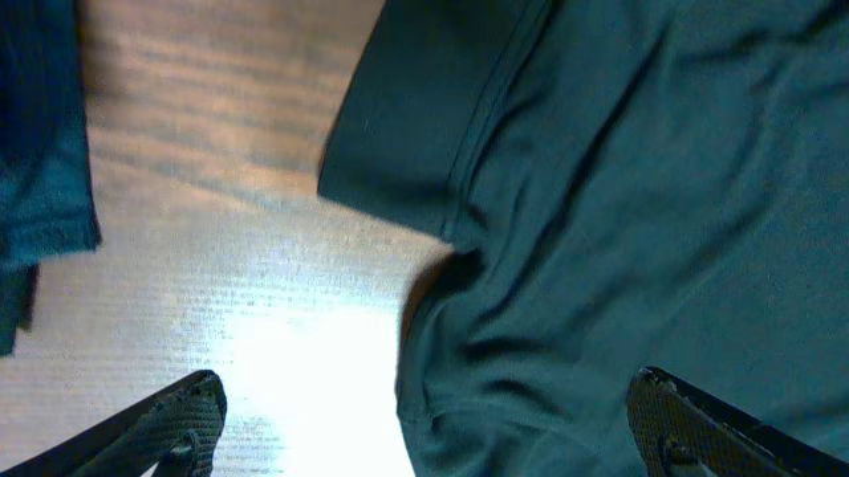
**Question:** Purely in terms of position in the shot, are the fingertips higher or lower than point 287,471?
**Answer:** Higher

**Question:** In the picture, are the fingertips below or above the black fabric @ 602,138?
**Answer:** Below

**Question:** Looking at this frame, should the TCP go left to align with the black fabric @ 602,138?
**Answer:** No

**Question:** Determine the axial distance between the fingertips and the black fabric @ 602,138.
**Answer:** ~0.156 metres

